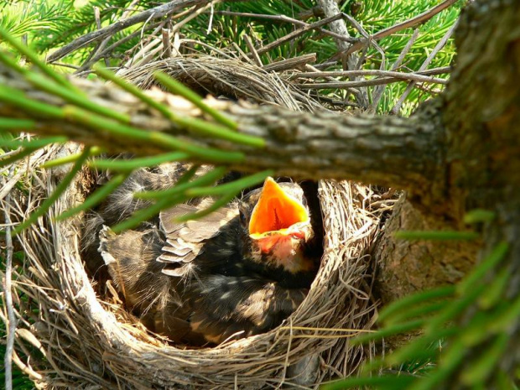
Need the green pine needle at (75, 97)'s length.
3.3 cm

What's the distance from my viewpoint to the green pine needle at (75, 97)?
23.3 cm

